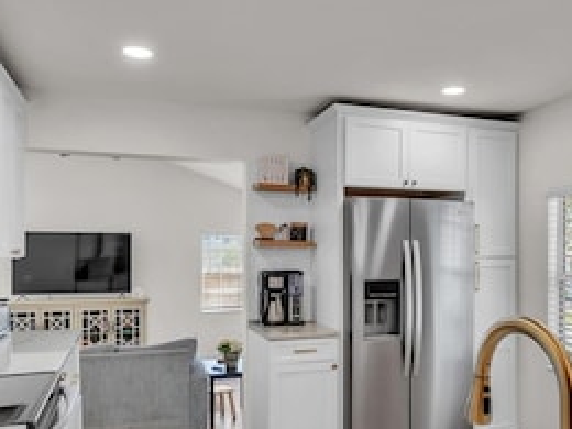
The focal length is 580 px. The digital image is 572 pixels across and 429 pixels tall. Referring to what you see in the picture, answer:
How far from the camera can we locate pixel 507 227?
393cm

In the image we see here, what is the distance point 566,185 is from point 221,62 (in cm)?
224

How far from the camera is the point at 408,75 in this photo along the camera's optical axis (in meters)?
3.24

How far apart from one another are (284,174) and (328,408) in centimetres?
161

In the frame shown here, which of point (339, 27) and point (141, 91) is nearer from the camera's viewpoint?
point (339, 27)

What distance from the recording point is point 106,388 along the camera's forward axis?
4.30 meters

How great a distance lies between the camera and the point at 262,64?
316cm

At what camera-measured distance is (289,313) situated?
3.98 metres

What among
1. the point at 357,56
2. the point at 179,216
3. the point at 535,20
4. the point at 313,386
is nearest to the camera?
the point at 535,20

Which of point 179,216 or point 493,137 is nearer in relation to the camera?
point 493,137

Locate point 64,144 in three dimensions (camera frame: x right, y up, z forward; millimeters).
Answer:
(-1348, 420, 3839)

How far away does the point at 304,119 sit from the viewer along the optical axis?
4.23 meters

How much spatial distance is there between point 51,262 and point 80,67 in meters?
4.62

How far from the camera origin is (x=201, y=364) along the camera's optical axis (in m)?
4.64

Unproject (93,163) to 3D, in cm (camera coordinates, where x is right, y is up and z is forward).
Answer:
(-244, 62, 792)

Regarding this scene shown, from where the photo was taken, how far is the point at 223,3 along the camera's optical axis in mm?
2459

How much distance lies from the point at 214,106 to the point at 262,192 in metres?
0.65

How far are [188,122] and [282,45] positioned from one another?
4.39ft

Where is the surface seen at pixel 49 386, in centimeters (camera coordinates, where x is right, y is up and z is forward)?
(-82, -61, 209)

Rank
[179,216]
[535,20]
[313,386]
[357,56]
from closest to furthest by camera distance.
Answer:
[535,20]
[357,56]
[313,386]
[179,216]

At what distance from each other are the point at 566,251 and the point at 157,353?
3.01 meters

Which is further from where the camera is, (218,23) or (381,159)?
(381,159)

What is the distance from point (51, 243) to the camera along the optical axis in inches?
291
